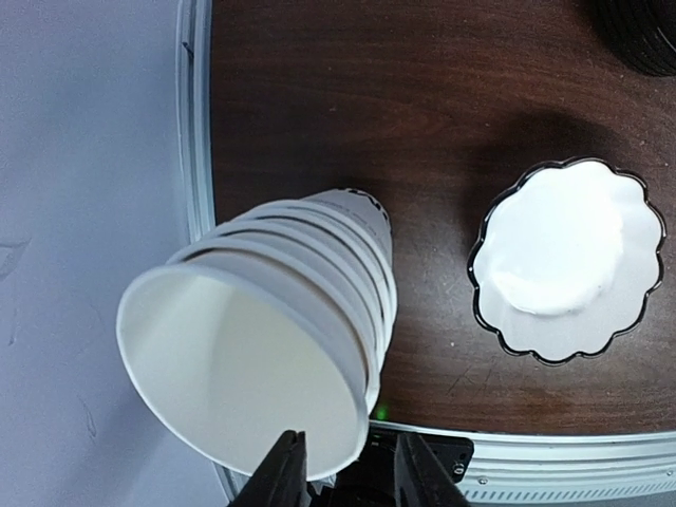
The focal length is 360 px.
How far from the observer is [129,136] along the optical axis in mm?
240

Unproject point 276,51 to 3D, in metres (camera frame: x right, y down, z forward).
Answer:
(-0.051, -0.153, 0.220)

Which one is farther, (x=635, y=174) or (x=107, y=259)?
(x=107, y=259)

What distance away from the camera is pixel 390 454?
313 mm

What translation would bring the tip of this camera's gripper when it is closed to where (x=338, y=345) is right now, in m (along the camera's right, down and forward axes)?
(-0.004, -0.030, 0.005)

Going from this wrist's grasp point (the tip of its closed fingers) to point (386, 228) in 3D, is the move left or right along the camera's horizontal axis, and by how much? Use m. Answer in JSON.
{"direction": "right", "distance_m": 0.024}

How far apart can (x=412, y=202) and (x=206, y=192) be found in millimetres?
168

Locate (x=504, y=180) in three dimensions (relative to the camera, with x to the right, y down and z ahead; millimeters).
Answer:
(107, -57, 221)

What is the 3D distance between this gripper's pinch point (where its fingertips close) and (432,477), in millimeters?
32

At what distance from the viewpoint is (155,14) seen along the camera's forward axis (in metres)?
0.222

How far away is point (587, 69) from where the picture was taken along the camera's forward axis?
177 mm

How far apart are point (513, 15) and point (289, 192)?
20.5 centimetres

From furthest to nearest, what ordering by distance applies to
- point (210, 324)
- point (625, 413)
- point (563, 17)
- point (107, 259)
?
point (625, 413)
point (107, 259)
point (563, 17)
point (210, 324)

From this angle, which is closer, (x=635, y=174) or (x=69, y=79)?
(x=69, y=79)

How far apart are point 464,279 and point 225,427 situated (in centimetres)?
19.2

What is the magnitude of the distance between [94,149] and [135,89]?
6.4 cm

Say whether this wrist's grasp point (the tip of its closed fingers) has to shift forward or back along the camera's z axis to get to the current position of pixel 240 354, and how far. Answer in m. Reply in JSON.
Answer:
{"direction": "forward", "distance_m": 0.061}

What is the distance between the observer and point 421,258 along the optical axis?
0.837 ft

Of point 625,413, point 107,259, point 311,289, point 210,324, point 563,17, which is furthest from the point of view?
point 625,413

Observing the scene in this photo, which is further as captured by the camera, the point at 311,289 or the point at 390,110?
the point at 390,110

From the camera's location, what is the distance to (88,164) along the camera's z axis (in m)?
0.206

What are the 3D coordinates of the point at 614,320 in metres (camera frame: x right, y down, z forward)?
(0.190, 0.040, 0.202)

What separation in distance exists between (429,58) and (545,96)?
8.2 cm

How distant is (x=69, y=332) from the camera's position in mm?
206

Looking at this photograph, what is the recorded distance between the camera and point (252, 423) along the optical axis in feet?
0.457

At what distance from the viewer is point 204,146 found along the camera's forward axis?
26.1cm

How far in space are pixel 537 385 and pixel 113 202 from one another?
38.9 centimetres
